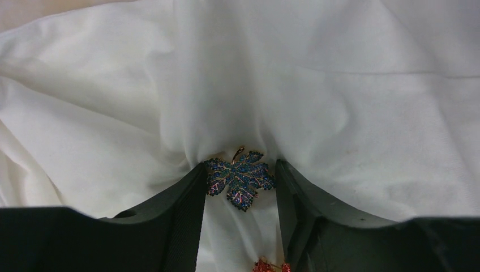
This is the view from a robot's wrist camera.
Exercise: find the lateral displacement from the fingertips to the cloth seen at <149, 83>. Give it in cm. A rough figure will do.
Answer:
From here, 6 centimeters to the left.
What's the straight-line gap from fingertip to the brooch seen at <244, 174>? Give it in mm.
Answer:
About 10 millimeters from the brooch seen at <244, 174>.
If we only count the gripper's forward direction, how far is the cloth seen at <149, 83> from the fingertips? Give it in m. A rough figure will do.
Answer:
About 0.05 meters, forward only.
